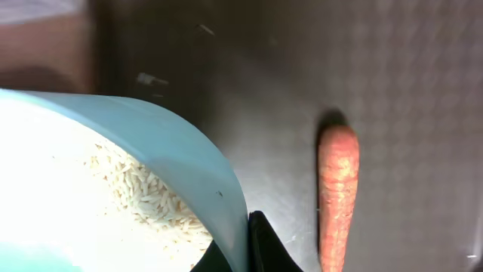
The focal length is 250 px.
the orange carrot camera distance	0.160 meters
